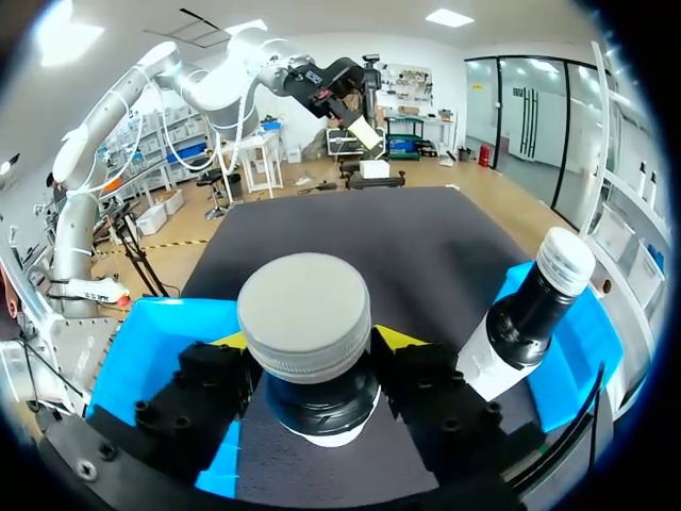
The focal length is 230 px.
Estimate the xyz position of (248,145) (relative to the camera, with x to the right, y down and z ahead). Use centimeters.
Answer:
(-73.0, -95.5, 182.3)

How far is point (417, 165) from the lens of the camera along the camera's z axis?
3177mm

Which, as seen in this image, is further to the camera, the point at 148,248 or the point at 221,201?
the point at 221,201

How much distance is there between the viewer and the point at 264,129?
2.504 m

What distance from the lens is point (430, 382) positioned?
7.0cm

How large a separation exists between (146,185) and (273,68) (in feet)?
11.946

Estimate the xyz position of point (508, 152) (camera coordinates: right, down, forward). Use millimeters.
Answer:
(3072, -1648, 2654)

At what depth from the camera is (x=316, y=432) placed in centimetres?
8.7

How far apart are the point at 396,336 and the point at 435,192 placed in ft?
1.947

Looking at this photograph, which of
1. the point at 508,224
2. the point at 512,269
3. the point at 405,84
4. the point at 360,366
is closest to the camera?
the point at 360,366

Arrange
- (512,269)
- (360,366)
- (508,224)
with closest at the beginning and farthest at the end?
(360,366) < (512,269) < (508,224)

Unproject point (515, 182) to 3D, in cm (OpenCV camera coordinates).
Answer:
(311.0, -110.7, 264.5)

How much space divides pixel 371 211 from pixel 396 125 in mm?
3843

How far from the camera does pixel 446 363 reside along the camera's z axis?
3.05 inches

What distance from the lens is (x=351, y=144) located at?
3.173 m

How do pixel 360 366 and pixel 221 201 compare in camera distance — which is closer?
pixel 360 366

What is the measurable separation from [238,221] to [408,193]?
1.478 feet

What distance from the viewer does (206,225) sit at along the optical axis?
2.084 metres

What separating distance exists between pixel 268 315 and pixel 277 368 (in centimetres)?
2.0

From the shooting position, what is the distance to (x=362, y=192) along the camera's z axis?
23.60 inches

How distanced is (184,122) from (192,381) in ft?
15.082

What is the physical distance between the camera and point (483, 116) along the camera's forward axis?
2.952 metres

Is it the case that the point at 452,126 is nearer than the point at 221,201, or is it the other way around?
the point at 221,201
